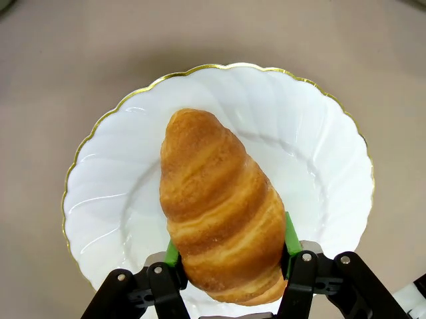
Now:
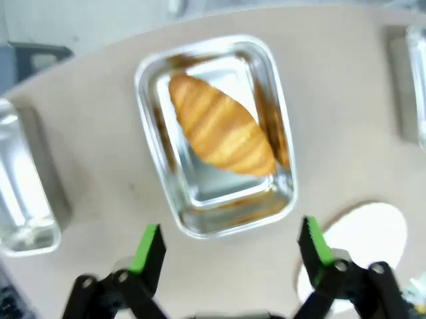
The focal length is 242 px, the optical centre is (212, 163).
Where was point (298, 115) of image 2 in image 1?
out of view
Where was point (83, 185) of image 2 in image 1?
out of view
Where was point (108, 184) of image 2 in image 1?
out of view
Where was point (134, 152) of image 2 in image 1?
out of view
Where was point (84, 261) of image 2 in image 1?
out of view
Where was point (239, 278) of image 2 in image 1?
out of view
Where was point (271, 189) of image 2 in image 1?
out of view
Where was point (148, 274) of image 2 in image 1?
on the gripper
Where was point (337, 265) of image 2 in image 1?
on the gripper
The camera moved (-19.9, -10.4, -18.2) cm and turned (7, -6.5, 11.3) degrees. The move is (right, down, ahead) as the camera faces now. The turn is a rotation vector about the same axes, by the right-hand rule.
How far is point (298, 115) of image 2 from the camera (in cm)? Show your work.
In image 1: out of view, so can't triangulate
Estimated depth ≈ 27.7 cm
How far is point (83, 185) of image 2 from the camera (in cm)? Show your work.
In image 1: out of view, so can't triangulate
Estimated depth ≈ 27.2 cm
